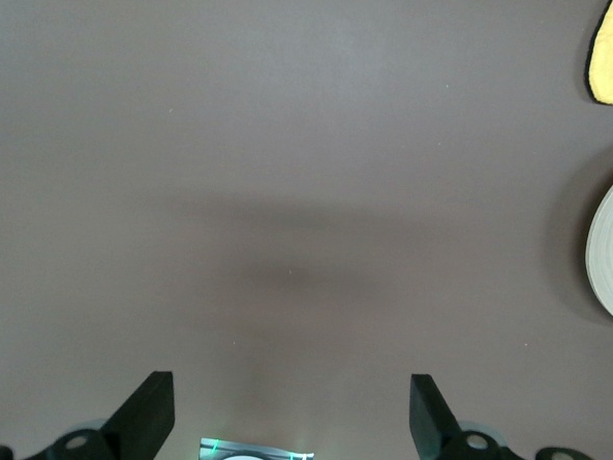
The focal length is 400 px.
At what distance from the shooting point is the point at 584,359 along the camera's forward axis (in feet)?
2.04

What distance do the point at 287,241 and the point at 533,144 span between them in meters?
0.37

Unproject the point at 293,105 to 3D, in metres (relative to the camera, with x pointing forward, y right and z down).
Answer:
(0.543, -0.018, -0.168)

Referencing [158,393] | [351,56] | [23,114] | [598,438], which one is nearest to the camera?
[158,393]

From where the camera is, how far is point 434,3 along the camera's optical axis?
50.1cm

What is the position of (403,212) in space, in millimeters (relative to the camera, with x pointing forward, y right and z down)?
(575, 141, -25)

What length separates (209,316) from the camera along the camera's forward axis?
25.08 inches

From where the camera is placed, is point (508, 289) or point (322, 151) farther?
point (508, 289)

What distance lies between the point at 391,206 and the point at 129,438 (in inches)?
19.54

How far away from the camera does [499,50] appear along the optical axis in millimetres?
510

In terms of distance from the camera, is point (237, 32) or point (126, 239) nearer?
point (237, 32)

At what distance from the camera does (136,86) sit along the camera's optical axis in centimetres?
54.9

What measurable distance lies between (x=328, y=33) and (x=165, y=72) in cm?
22.3

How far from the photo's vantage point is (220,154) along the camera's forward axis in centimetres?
56.6

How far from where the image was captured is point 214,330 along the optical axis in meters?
0.64

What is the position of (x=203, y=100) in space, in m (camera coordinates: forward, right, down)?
(0.549, -0.141, -0.176)

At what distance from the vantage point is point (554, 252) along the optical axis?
0.58m

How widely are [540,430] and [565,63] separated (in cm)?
58.3

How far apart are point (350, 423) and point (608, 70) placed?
2.107 ft

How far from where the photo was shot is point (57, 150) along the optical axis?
580 mm

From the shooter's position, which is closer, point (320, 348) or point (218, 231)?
point (218, 231)

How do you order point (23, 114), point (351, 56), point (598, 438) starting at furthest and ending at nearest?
point (598, 438) > point (23, 114) > point (351, 56)

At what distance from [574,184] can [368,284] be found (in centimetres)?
32.6
